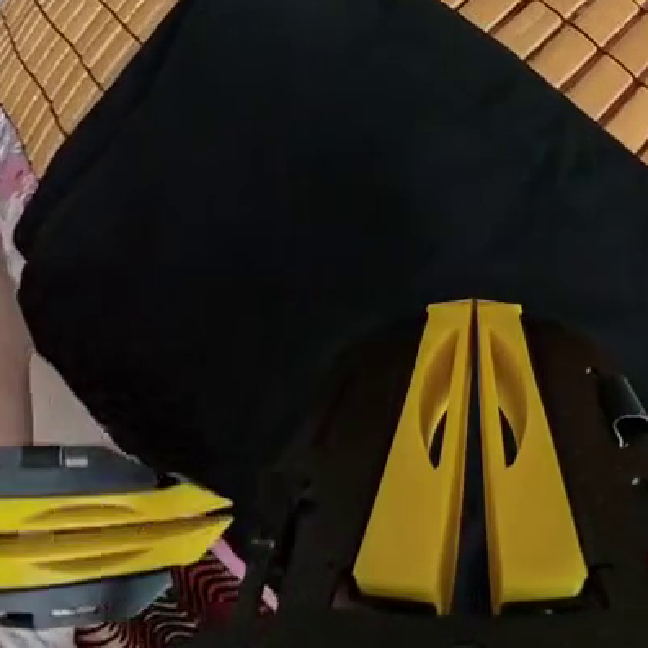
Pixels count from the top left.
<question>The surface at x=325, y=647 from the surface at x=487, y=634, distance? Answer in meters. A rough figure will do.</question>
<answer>0.02 m</answer>
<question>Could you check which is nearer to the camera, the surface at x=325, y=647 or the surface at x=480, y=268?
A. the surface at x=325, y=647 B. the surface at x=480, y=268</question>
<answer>A</answer>
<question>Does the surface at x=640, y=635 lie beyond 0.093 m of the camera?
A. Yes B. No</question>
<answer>B</answer>
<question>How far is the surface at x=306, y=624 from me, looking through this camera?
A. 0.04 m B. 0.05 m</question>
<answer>B</answer>
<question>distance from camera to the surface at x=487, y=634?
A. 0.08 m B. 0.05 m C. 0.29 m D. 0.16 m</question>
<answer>B</answer>
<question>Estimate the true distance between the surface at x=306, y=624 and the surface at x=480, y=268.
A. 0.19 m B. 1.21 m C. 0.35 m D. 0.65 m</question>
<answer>A</answer>
